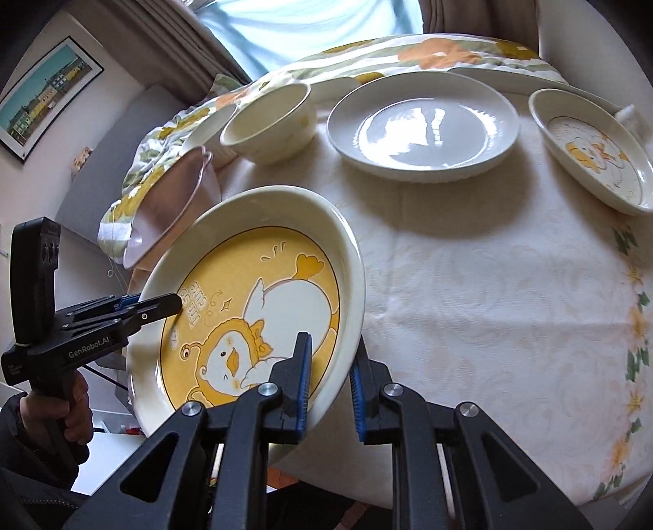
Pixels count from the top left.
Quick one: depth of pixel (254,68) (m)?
1.028 meters
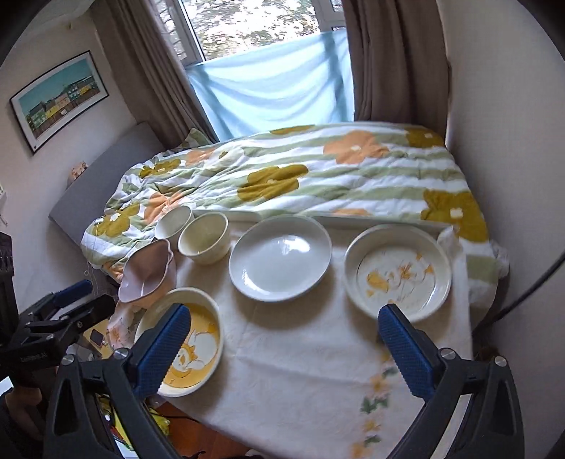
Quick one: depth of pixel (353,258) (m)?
0.320 meters
